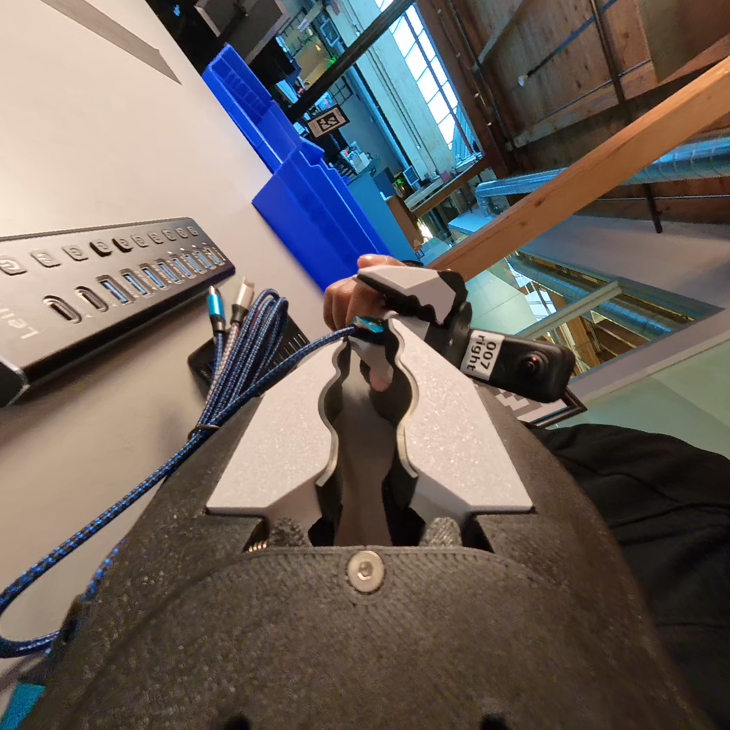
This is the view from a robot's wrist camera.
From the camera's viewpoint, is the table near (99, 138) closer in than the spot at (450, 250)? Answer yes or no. Yes.
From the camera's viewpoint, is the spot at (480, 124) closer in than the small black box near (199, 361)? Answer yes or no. No.
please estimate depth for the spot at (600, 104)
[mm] 2942 mm from the camera.
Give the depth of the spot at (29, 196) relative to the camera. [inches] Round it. Roughly 6 in.
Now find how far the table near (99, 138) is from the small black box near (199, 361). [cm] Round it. It comes to 19 cm.
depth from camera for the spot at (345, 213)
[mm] It's roughly 403 mm from the lens.
